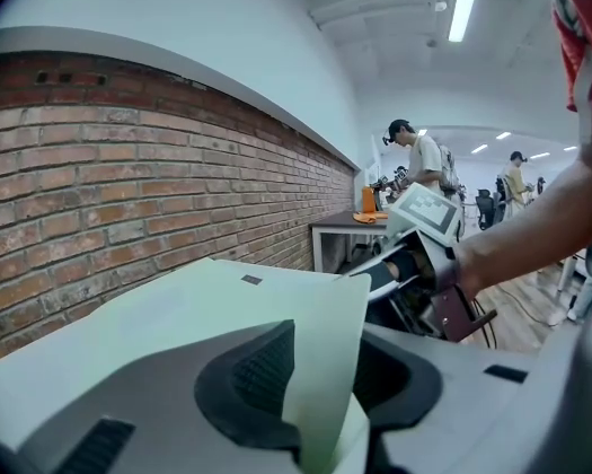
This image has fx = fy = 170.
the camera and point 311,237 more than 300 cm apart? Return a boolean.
false
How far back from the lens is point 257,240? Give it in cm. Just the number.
89.7
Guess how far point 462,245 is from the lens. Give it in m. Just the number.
0.139
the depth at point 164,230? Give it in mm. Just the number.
504
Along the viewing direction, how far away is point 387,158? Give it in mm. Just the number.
3314
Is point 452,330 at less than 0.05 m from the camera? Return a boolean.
false
